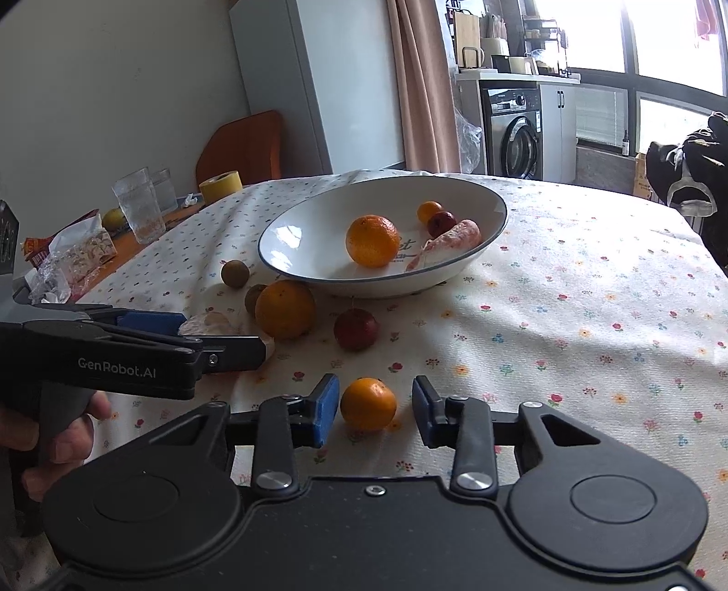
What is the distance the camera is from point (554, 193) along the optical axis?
360 millimetres

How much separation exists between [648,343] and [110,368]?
0.268 metres

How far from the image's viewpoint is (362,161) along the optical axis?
1.100 metres

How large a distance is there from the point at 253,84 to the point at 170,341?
1.376m

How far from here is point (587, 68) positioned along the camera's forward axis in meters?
1.713

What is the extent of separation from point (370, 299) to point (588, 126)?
277.6 centimetres

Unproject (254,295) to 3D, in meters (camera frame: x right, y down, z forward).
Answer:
(-0.078, 0.000, 0.236)

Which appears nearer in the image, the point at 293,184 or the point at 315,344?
the point at 315,344

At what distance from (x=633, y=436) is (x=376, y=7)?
1.324 m

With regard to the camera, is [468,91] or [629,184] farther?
[629,184]

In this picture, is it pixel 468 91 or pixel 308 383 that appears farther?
pixel 468 91

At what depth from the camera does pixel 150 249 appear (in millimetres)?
436

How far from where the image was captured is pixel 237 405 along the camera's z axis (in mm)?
178

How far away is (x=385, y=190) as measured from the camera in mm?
349

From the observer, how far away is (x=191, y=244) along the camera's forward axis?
423 mm

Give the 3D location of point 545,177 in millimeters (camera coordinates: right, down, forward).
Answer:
(1155, -761, 1878)

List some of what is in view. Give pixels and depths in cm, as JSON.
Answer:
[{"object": "pink curtain", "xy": [421, 85], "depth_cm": 104.2}, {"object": "washing machine", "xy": [513, 133], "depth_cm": 151.3}, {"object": "floral tablecloth", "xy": [570, 318], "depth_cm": 18.5}]

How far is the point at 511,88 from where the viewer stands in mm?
1405
